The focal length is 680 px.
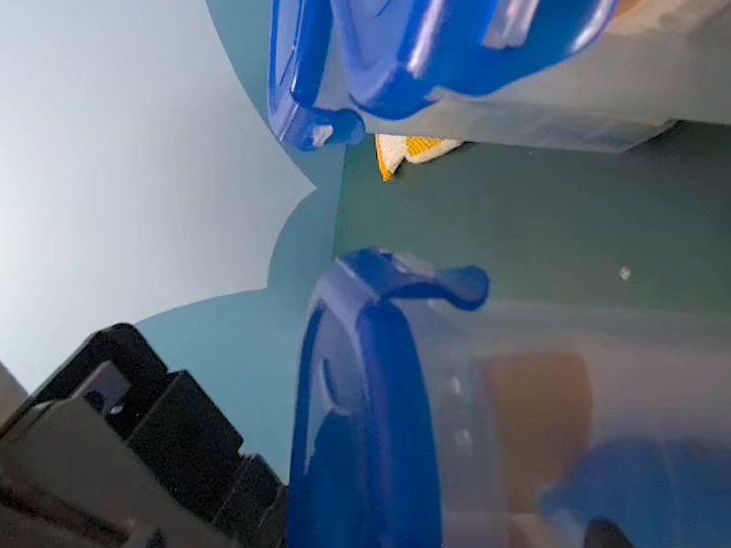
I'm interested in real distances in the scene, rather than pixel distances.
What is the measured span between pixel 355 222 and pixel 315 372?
53.3cm

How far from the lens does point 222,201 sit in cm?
77.9

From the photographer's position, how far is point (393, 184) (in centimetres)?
56.1

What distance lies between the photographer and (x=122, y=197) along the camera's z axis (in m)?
0.751

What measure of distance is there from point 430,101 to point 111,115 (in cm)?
68.6

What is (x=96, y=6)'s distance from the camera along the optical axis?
679 mm

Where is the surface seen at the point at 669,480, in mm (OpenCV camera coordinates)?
(49, 30, 115)

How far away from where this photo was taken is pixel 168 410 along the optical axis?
0.575 feet

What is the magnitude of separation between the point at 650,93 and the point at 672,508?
72mm

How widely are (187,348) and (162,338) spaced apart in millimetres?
31

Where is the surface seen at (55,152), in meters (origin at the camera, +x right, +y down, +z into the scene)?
(-0.334, -0.126, 0.718)

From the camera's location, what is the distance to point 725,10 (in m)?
0.115

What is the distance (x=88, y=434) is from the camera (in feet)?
0.439

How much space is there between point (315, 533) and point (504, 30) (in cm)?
9.0

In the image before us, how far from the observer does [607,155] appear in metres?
0.287

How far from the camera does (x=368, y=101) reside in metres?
0.120

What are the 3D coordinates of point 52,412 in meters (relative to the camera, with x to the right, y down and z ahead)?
(-0.063, 0.025, 0.141)
